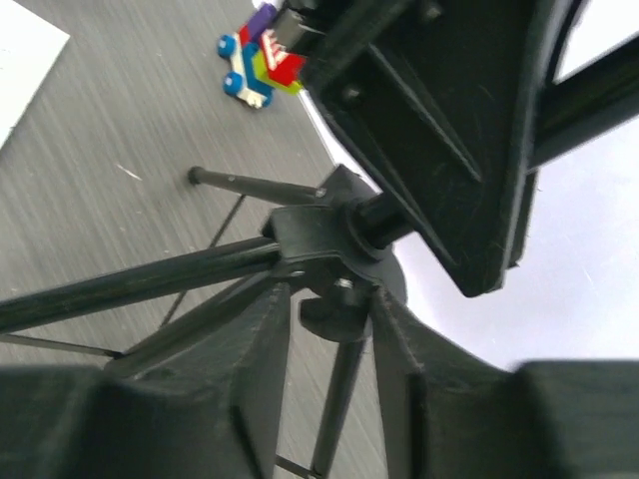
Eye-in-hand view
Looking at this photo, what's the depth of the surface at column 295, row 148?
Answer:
0.608 m
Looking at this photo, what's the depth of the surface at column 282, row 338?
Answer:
0.128 m
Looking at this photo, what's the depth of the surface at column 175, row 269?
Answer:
0.155 m
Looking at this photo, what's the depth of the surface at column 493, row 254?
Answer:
0.125 m
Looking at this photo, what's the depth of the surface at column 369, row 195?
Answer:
0.164 m
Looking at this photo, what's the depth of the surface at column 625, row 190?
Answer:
0.473 m
